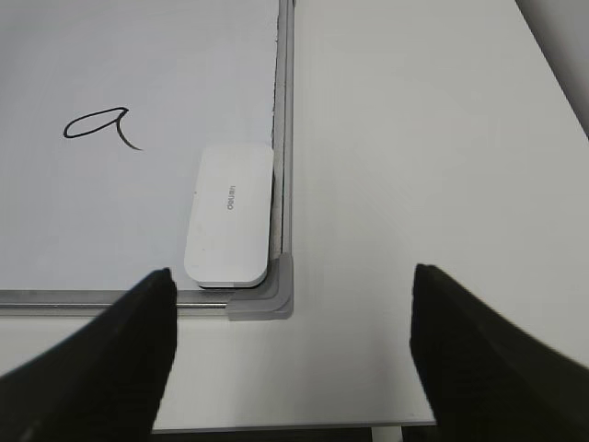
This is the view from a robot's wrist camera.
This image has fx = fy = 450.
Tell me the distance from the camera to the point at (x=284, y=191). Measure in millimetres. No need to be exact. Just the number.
380
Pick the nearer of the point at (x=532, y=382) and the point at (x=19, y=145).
point at (x=532, y=382)
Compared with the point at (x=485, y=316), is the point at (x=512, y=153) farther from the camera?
Yes
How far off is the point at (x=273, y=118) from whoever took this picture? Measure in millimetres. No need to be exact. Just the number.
431
